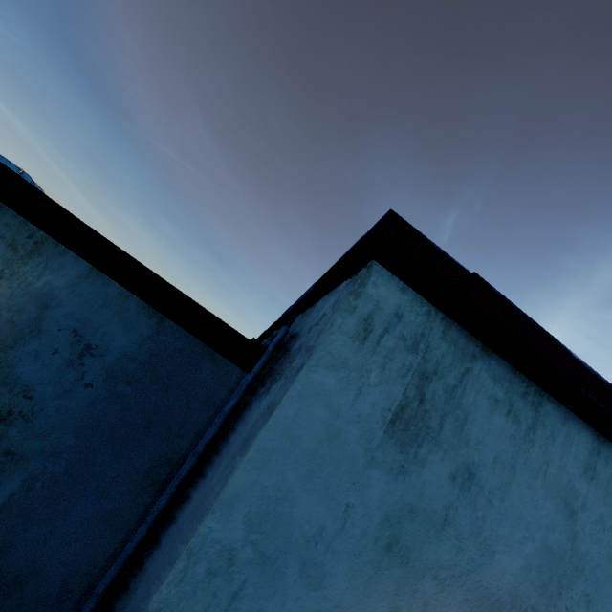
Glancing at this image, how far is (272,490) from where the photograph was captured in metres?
1.30

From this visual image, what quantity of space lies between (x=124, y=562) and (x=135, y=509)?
774mm

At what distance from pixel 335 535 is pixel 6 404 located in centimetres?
270

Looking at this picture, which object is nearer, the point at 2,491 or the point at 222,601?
the point at 222,601

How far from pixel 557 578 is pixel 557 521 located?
253 millimetres

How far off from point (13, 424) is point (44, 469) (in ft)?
1.41

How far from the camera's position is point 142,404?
8.64 ft

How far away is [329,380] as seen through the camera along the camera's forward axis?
1.46 meters

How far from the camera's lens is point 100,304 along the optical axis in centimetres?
271

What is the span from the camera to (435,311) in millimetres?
1695

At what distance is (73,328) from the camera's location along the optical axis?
103 inches

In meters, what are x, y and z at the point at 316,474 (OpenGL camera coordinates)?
(0.04, -0.75, -1.36)

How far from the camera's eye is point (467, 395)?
164 centimetres

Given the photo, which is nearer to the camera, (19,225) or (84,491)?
(84,491)

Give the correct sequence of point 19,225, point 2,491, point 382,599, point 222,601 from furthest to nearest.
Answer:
point 19,225
point 2,491
point 382,599
point 222,601

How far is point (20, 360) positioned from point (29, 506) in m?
1.10

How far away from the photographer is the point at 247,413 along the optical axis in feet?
6.68

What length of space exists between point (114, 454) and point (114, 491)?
0.27m

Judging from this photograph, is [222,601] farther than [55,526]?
No

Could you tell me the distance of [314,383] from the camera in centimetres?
144

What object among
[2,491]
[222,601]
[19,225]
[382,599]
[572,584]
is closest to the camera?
[222,601]

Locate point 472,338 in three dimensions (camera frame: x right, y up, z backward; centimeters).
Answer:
(94, -19, -172)

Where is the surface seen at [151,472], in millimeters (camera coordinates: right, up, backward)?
(-1285, -1389, -2547)
